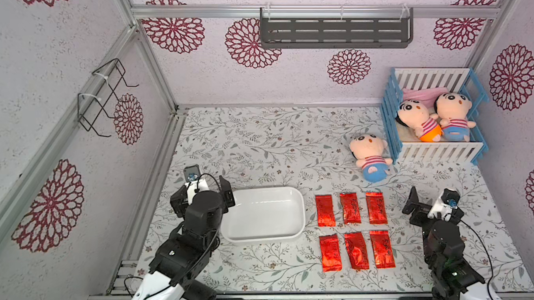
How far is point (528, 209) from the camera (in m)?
0.875
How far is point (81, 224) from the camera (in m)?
0.770
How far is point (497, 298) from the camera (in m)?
0.571
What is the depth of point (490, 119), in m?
1.043
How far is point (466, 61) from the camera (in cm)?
112.1
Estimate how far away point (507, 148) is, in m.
0.965
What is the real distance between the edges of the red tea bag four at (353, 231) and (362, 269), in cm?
10.4
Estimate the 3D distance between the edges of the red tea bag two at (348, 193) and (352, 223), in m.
0.092
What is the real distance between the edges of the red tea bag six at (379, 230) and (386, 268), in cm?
10.4
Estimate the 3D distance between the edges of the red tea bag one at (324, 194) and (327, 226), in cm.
10.4
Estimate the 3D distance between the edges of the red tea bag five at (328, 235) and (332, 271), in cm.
9.7
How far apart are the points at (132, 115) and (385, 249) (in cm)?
92.2
